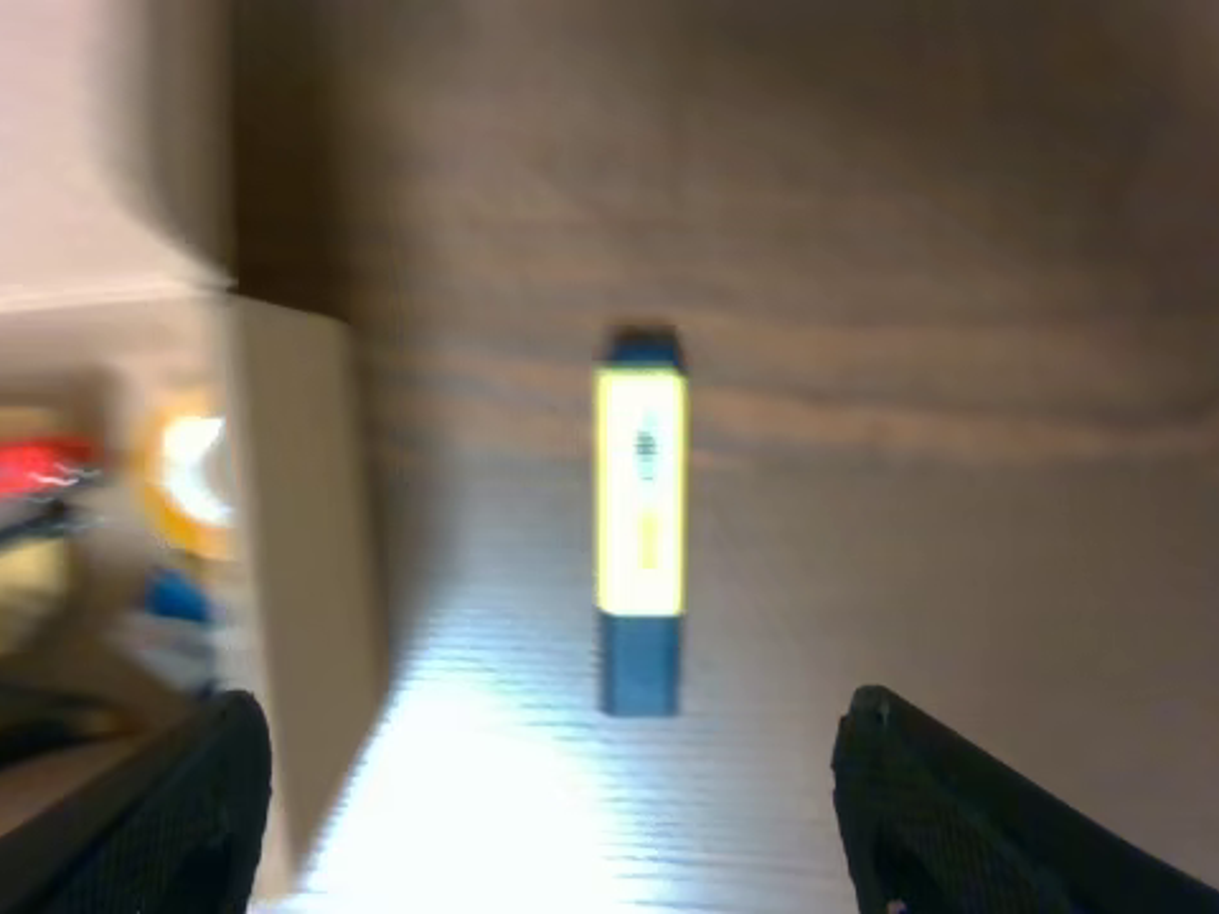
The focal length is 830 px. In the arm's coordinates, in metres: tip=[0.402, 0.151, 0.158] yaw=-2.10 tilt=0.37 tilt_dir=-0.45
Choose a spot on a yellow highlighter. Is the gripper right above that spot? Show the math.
Yellow highlighter: pixel (638, 377)
Going straight down, the gripper lands at: (562, 527)
Error right in the image ≈ 0.023 m
Error up in the image ≈ 0.048 m
Image right, in the arm's axes = (cos(yaw), sin(yaw)) = (cos(-2.10), sin(-2.10)) = (-0.505, -0.863)
Image up, in the arm's axes = (-sin(yaw), cos(yaw)) = (0.863, -0.505)
Move = error right × image right + error up × image up = 0.023 × (-0.505, -0.863) + 0.048 × (0.863, -0.505) = (0.030, -0.044) m
Target = tip + move = (0.402, 0.151) + (0.030, -0.044) = (0.432, 0.107) m
Length of the move = √(0.030² + (-0.044)²) = 0.053 m
Lined up (within 0.02 m)? 0.053 ≥ 0.02, so no
